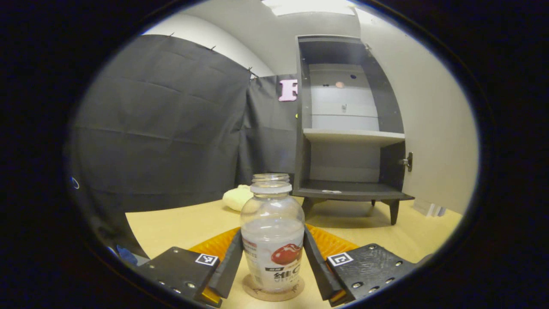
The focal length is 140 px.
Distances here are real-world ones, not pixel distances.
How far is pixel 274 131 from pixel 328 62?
2.239ft

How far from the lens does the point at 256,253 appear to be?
0.333 feet

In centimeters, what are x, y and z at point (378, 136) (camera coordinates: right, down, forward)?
(30.5, -6.7, 31.2)

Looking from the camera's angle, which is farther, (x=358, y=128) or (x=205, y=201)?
(x=205, y=201)

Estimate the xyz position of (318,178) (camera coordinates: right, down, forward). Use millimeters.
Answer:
(209, 113, 603)

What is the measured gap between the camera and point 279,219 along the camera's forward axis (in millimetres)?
113

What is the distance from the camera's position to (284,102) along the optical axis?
105.3 centimetres

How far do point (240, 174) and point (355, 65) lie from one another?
1.191m

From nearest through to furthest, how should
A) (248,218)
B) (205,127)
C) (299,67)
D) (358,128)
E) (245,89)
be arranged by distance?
1. (248,218)
2. (299,67)
3. (358,128)
4. (205,127)
5. (245,89)

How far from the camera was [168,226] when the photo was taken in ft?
0.807

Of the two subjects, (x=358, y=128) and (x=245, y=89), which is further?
(x=245, y=89)

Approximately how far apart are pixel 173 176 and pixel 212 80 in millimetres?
828

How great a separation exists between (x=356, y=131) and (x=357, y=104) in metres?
0.350

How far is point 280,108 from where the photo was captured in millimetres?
1049

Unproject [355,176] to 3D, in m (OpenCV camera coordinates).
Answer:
(0.372, 0.100, 0.541)

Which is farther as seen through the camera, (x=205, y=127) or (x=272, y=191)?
(x=205, y=127)

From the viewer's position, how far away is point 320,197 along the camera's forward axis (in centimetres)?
35.9

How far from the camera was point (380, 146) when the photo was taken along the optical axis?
1.531 ft

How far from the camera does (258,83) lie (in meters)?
1.142

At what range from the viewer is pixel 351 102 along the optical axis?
55.2 cm

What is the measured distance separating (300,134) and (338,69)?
2.003 ft

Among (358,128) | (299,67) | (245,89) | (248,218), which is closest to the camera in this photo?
(248,218)

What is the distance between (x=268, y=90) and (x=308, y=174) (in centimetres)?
95.5
